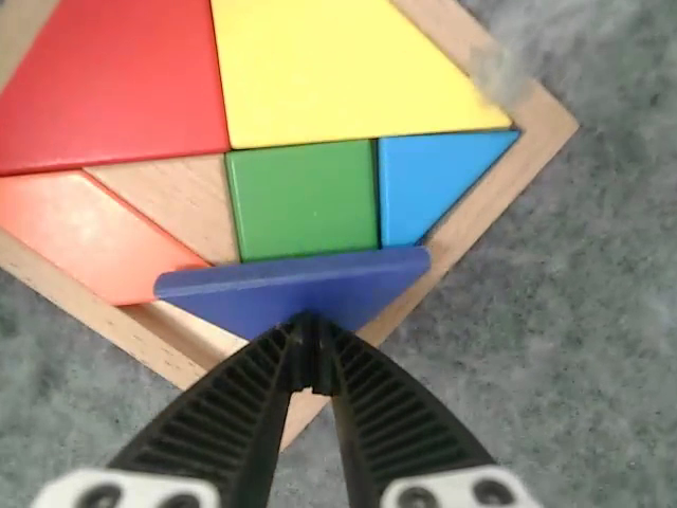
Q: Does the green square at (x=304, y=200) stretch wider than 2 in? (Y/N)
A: N
